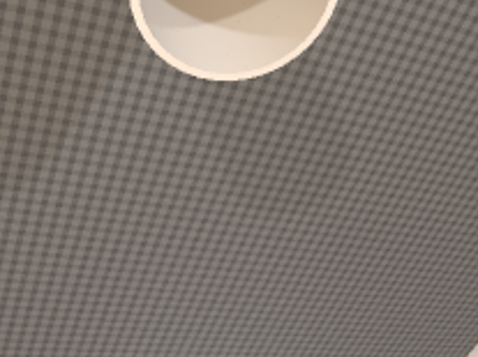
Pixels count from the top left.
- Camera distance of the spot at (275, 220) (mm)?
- 448 mm.
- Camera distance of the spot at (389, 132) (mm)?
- 420 mm.
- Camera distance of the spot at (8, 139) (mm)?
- 354 mm.
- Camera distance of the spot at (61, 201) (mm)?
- 392 mm.
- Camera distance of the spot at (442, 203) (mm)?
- 480 mm.
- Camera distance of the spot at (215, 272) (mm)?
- 469 mm.
